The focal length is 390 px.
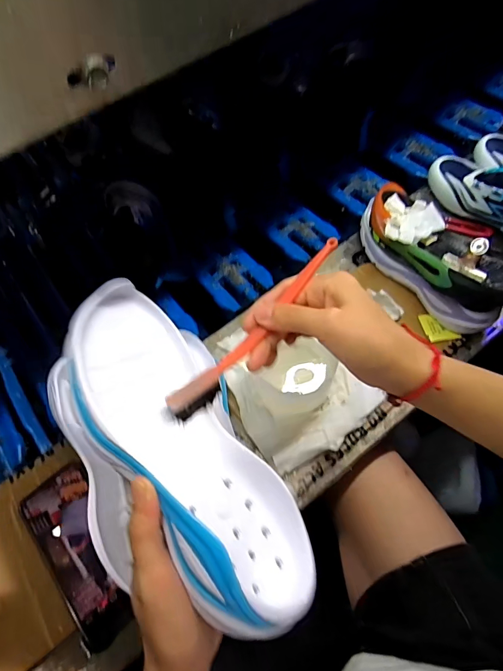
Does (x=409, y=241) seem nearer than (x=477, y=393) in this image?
No

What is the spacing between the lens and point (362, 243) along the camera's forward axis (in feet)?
1.84

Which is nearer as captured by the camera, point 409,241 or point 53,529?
point 53,529

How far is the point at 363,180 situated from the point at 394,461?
1.550 ft

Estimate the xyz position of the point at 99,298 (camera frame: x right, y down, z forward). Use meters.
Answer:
(-0.106, -0.026, 0.270)

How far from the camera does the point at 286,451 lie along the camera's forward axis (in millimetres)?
427

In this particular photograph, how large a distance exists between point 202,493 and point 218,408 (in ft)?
0.68

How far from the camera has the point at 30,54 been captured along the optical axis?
22.4cm

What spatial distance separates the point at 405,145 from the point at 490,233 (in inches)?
10.44

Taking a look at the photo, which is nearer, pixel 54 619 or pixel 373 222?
pixel 54 619

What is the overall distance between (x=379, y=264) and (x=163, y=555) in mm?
454

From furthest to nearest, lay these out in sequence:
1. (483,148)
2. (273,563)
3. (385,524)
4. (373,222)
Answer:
(483,148)
(373,222)
(385,524)
(273,563)

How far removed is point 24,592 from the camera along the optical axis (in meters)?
0.39

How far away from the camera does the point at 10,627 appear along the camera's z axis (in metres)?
0.38

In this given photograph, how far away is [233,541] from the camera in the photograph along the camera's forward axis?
23.7cm

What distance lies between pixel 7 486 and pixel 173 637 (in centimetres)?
33.7

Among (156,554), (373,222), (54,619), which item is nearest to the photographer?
(156,554)

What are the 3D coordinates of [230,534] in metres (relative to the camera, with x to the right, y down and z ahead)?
(-0.013, 0.123, 0.238)

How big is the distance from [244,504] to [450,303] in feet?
1.17

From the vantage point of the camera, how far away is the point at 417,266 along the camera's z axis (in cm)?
48.4

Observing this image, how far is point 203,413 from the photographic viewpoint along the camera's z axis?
279 mm

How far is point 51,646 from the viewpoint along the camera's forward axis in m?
0.37

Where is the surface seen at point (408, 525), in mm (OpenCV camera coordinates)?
(179, 217, 442)
